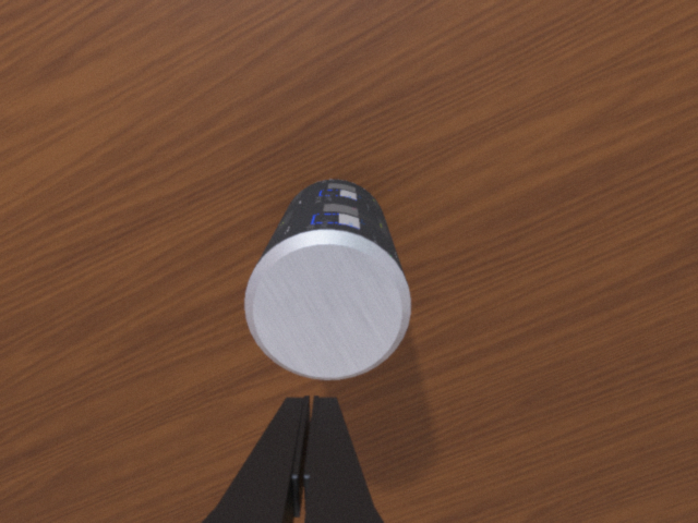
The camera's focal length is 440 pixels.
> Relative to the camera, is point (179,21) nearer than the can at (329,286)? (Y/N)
N
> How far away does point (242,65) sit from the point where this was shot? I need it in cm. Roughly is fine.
25
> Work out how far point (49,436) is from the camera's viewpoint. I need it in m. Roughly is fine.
0.34
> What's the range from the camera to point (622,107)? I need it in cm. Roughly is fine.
26
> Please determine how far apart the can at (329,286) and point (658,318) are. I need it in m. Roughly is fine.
0.27
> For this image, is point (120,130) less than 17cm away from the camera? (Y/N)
N
